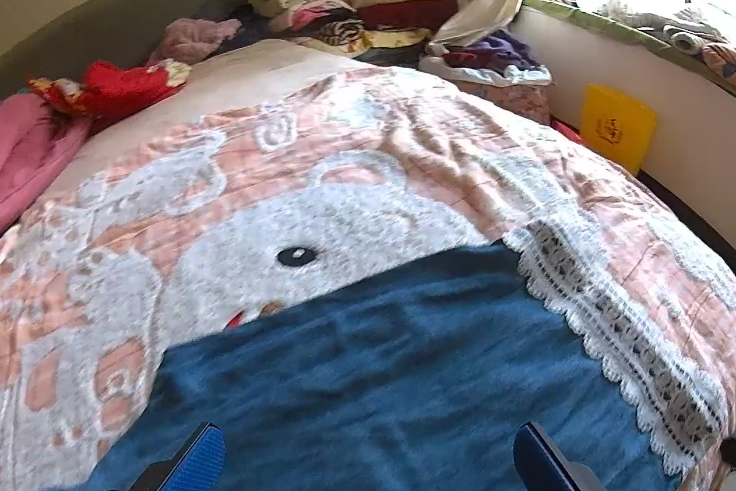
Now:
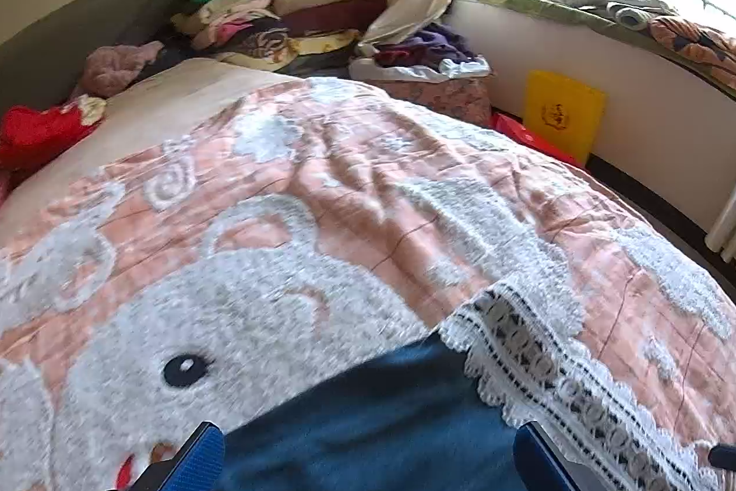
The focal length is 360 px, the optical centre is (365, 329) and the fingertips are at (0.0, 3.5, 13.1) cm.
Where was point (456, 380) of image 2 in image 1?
[512, 273]
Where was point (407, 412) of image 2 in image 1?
[477, 285]
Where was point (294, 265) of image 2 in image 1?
[389, 197]
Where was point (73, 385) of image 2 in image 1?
[187, 263]
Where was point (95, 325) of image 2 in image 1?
[210, 224]
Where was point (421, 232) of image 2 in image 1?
[488, 185]
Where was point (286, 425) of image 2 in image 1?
[389, 283]
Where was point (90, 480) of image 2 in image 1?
[195, 330]
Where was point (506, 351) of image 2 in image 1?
[548, 263]
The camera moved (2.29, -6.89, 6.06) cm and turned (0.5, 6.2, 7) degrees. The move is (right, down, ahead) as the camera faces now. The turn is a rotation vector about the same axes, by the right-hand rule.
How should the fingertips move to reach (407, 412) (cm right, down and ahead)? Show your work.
In image 1: (477, 285)
Lens distortion: small
With the camera's turn undone = (477, 285) rotated by (-0.5, -6.2, -7) degrees = (430, 279)
Shift in y = 279 - 412 = -133 px
Pixels from centre = 279 - 329 = -50 px
Depth = (focal length * move down - pixels from centre * move ahead) / shift = (360 * (-6.89) - (-50) * 6.06) / (-133) = (-2480.4 - (-303)) / (-133) = -2177.4 / (-133) = 16.4 cm
Right of the camera = (x - centre x) * depth / focal length = (407 - 365) * 16.4 / 360 = 1.9 cm
Down from the camera = (y - centre y) * depth / focal length = (412 - 329) * 16.4 / 360 = 3.8 cm
From the fingertips = (right, down, depth) - fingertips = (1.9, 3.8, 16.4) - (0.0, 3.5, 13.1) = (1.9, 0.3, 3.3) cm
If I closed now, would that point be between the fingertips? no
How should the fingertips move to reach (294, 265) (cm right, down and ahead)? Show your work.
In image 1: (389, 197)
Lens distortion: too large to triangulate
Depth ~ 24.1 cm
Right of the camera ~ -4.9 cm
Down from the camera ~ -4.4 cm
From the fingertips = (right, down, depth) - fingertips = (-4.9, -4.4, 24.1) - (0.0, 3.5, 13.1) = (-4.9, -7.9, 11.0) cm
If I closed now, would that point be between the fingertips? no
